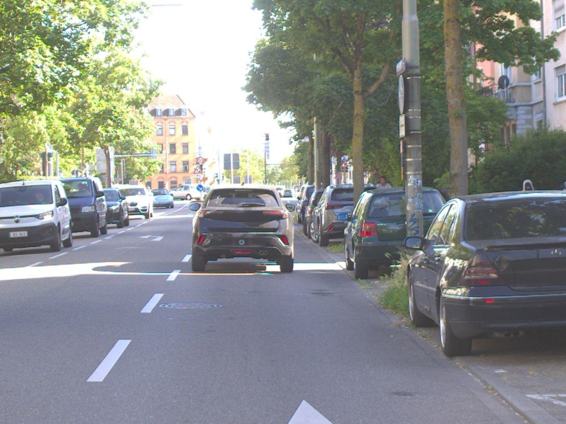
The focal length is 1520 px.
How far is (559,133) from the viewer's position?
5427 centimetres

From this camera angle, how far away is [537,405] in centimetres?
1042

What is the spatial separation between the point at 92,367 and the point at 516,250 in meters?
3.58

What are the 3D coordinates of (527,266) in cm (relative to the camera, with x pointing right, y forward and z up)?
(198, 1235, -44)

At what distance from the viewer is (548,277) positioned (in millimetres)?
12370

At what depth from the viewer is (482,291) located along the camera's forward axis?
12497 millimetres

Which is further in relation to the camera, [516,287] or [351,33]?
[351,33]

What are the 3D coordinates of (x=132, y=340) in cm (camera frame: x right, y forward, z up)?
(-144, 1455, -123)

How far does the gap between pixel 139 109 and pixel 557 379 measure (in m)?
68.4

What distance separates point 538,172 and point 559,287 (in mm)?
42581

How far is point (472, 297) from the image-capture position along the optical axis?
12.7 metres

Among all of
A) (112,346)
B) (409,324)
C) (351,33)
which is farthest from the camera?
(351,33)

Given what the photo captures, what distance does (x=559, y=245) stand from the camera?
487 inches

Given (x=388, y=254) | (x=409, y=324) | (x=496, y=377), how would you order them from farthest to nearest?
(x=388, y=254), (x=409, y=324), (x=496, y=377)

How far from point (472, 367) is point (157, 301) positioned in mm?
7165

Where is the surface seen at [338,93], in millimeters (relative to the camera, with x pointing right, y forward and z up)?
(1614, 43997, 3408)

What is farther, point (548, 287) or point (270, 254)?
point (270, 254)

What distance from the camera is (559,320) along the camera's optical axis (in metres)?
12.3

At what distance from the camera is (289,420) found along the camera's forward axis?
984cm

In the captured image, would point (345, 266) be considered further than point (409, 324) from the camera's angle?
Yes

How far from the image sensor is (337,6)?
107 feet

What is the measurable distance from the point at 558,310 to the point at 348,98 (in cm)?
3244

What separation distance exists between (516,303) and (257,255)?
552 inches
